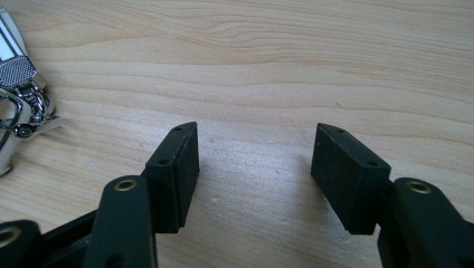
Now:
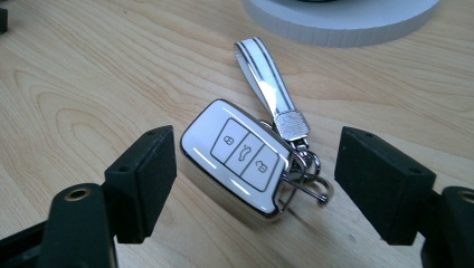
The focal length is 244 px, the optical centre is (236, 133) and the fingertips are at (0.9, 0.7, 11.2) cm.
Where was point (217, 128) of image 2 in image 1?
out of view
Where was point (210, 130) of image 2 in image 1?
out of view
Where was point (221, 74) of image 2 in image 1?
out of view
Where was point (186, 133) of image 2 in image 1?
out of view
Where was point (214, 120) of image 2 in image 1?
out of view
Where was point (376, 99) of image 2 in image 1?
[133, 34]
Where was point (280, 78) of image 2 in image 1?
[5, 28]
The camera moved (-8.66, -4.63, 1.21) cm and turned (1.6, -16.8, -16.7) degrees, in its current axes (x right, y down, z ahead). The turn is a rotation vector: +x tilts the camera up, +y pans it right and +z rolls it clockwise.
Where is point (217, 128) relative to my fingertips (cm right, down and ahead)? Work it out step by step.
In image 1: out of view, so can't triangulate
Depth ≈ 12.8 cm
Right of the camera = (x − centre x) × depth ÷ focal length = (217 − 236) × 12.8 ÷ 244 = -1.0 cm
Down from the camera = (y − centre y) × depth ÷ focal length = (128 − 133) × 12.8 ÷ 244 = -0.3 cm
Offset = (right, down, depth) − fingertips = (-1.0, -0.3, 12.8) − (0.9, 0.7, 11.2) = (-1.9, -1.0, 1.6) cm
Between the fingers? no
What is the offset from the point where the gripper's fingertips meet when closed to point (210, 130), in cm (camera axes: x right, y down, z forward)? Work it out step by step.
In image 1: out of view, so can't triangulate
Depth ≈ 12.8 cm
Right of the camera = (x − centre x) × depth ÷ focal length = (210 − 236) × 12.8 ÷ 244 = -1.4 cm
Down from the camera = (y − centre y) × depth ÷ focal length = (130 − 133) × 12.8 ÷ 244 = -0.2 cm
Offset = (right, down, depth) − fingertips = (-1.4, -0.2, 12.8) − (0.9, 0.7, 11.2) = (-2.3, -0.9, 1.6) cm
Between the fingers? no
